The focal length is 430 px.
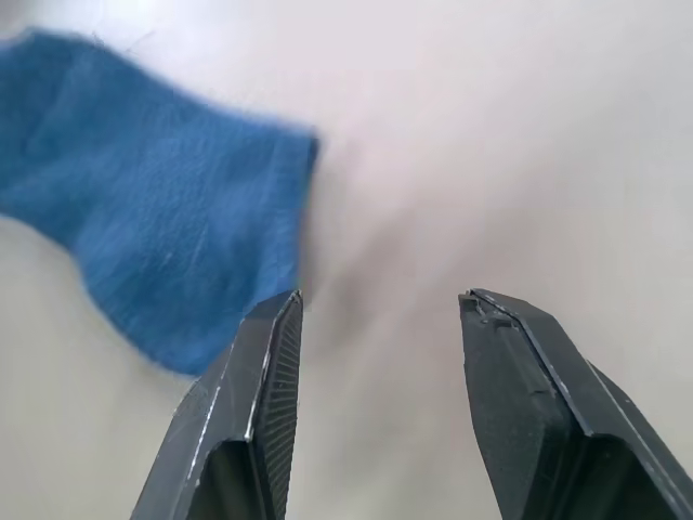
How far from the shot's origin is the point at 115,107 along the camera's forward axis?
17.6 cm

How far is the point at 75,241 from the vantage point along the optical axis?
155 millimetres

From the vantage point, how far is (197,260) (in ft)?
0.456

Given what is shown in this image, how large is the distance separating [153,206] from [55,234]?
43 millimetres

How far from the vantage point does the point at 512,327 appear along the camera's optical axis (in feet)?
0.246

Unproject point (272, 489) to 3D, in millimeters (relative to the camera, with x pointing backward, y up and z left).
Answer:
(-63, -34, 10)

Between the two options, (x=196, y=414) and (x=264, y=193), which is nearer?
(x=196, y=414)

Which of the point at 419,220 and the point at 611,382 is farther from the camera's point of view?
the point at 419,220

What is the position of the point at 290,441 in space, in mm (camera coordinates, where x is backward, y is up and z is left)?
(-74, -32, 9)

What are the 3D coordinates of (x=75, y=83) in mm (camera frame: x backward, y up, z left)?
(-182, 76, 116)

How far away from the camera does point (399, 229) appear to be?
0.146 metres

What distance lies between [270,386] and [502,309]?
4.5 cm

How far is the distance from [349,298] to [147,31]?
0.599 feet

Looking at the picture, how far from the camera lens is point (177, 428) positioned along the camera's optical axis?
61 mm

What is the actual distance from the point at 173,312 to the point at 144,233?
0.031m

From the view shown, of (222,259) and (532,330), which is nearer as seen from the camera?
(532,330)

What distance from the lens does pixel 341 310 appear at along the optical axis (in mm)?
134

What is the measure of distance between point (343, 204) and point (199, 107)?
0.072m

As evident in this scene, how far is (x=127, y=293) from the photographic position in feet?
0.450

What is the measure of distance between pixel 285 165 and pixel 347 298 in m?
0.052

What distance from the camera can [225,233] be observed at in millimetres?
139
